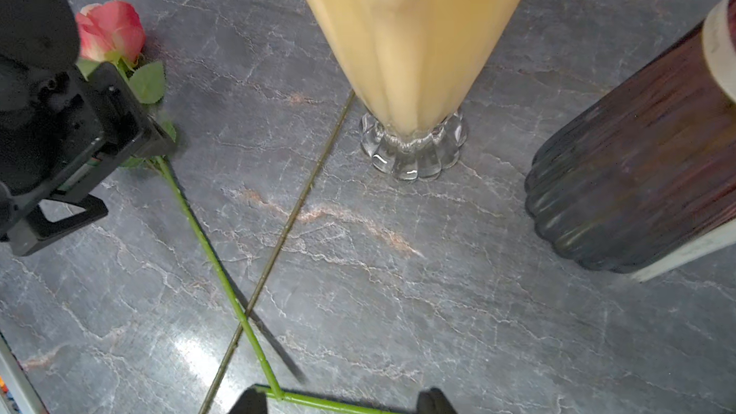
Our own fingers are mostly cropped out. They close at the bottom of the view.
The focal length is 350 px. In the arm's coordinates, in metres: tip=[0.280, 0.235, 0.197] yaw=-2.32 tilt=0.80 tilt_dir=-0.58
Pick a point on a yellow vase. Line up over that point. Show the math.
Yellow vase: pixel (409, 11)
Where the gripper would land: (380, 363)
Error right in the image ≈ 0.024 m
Error up in the image ≈ 0.114 m
Image right, in the arm's axes = (cos(yaw), sin(yaw)) = (cos(-2.32), sin(-2.32)) = (-0.681, -0.732)
Image up, in the arm's axes = (-sin(yaw), cos(yaw)) = (0.732, -0.681)
Move = error right * image right + error up * image up = 0.024 * (-0.681, -0.732) + 0.114 * (0.732, -0.681) = (0.067, -0.095) m
Goal = tip + move = (0.280, 0.235) + (0.067, -0.095) = (0.347, 0.140) m
Distance to move = sqrt(0.067^2 + (-0.095)^2) = 0.116 m
Lined up before moving (within 0.02 m)? 0.116 >= 0.02, so no
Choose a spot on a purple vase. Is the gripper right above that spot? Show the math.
Purple vase: pixel (663, 165)
Where the gripper would land: (380, 363)
Error right in the image ≈ 0.136 m
Error up in the image ≈ 0.087 m
Image right, in the arm's axes = (cos(yaw), sin(yaw)) = (cos(-2.32), sin(-2.32)) = (-0.681, -0.732)
Image up, in the arm's axes = (-sin(yaw), cos(yaw)) = (0.732, -0.681)
Move = error right * image right + error up * image up = 0.136 * (-0.681, -0.732) + 0.087 * (0.732, -0.681) = (-0.029, -0.159) m
Goal = tip + move = (0.280, 0.235) + (-0.029, -0.159) = (0.251, 0.076) m
Distance to move = sqrt((-0.029)^2 + (-0.159)^2) = 0.162 m
Lined up (within 0.02 m)? 0.162 >= 0.02, so no
